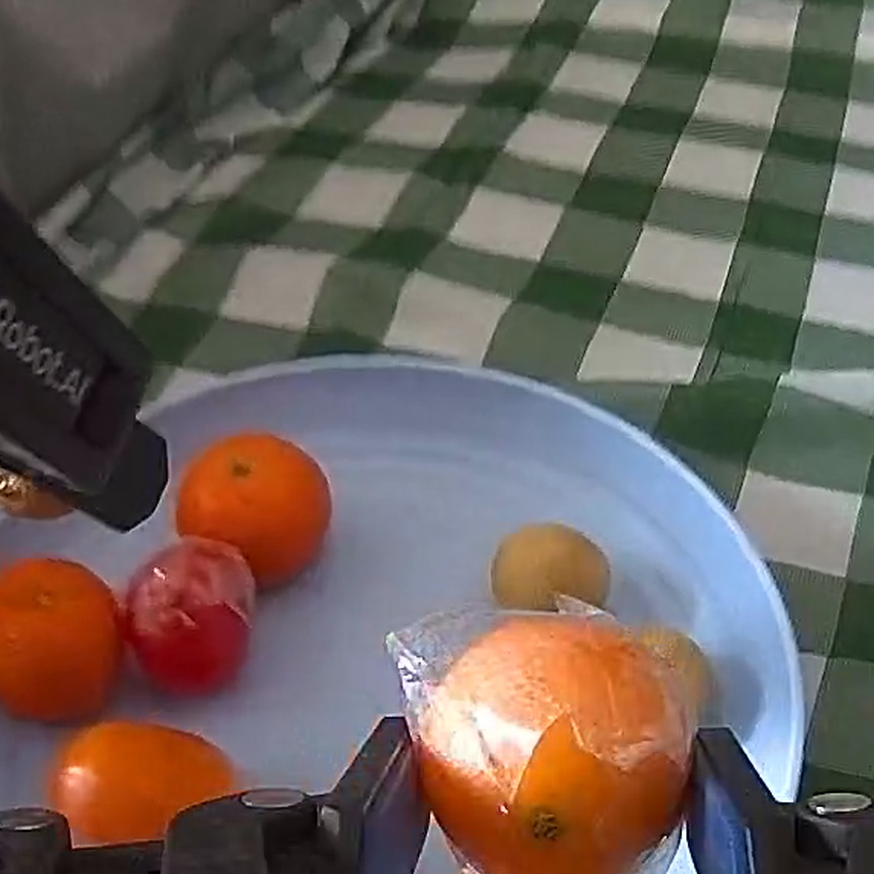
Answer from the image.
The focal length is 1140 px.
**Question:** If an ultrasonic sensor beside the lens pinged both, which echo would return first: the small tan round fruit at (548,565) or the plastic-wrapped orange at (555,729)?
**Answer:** the plastic-wrapped orange

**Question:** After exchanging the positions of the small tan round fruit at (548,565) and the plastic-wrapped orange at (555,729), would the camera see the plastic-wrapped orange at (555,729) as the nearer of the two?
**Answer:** no

